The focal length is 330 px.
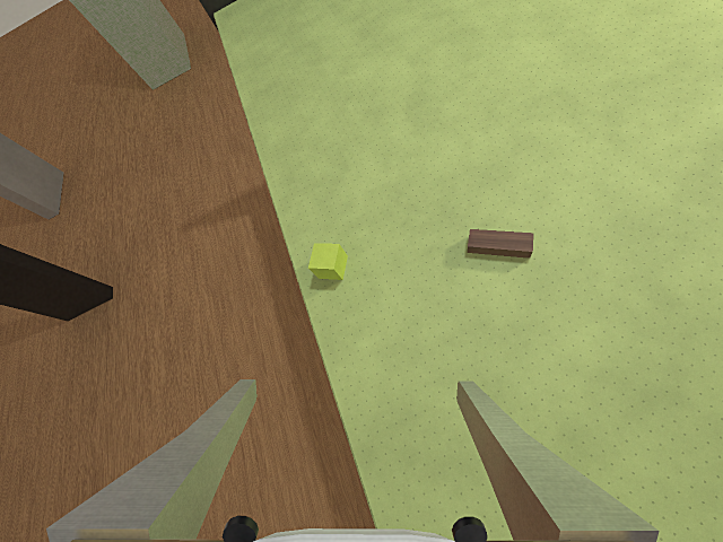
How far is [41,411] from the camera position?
121.3 cm

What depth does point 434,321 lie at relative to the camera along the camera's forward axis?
1.022 ft

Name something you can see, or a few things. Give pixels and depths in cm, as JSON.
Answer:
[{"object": "block", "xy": [328, 261], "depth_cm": 33.6}]

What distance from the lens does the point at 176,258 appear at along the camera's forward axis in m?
1.346

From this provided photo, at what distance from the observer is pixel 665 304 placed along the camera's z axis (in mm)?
267

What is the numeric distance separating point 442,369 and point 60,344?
1670 mm

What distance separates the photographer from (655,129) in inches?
12.98

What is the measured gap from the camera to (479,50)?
442 millimetres

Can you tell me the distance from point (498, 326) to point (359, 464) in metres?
0.171

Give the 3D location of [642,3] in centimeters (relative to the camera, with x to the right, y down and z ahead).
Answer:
(34.4, -32.8, 39.9)

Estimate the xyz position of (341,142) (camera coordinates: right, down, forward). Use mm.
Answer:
(-27, -174, 441)

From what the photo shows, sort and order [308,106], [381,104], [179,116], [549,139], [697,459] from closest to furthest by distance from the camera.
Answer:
[697,459] → [549,139] → [381,104] → [308,106] → [179,116]

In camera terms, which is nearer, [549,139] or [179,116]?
[549,139]

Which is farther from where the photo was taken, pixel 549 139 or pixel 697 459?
pixel 549 139

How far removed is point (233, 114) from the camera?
1646 mm

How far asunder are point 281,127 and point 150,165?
5.068 ft

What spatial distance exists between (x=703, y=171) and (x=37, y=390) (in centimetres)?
191.9

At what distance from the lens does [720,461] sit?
222 mm
